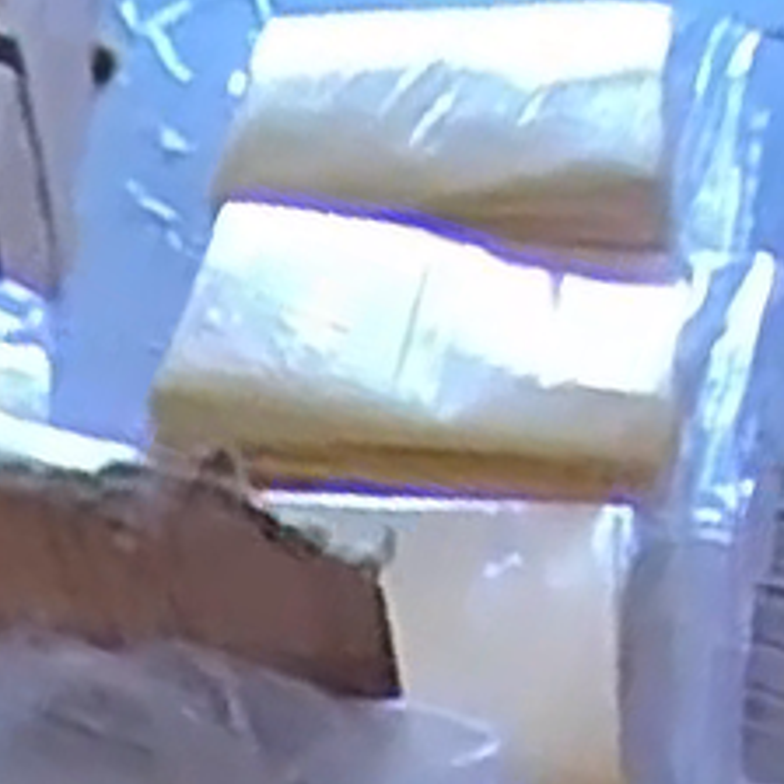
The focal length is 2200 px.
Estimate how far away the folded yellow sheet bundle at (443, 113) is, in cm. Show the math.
Opposite edges: (226, 135), (671, 135)
Physical span: about 20.7 cm
Span in the image = 671 - 226 = 445 px
Depth = focal length * physical span / span in the image = 2200 * 20.7 / 445 = 102.3 cm
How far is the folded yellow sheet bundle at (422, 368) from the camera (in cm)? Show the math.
Opposite edges: (173, 335), (681, 412)
Physical span: about 21.5 cm
Span in the image = sqrt((681 - 173)^2 + (412 - 335)^2) = 514 px
Depth = focal length * physical span / span in the image = 2200 * 21.5 / 514 = 92.0 cm
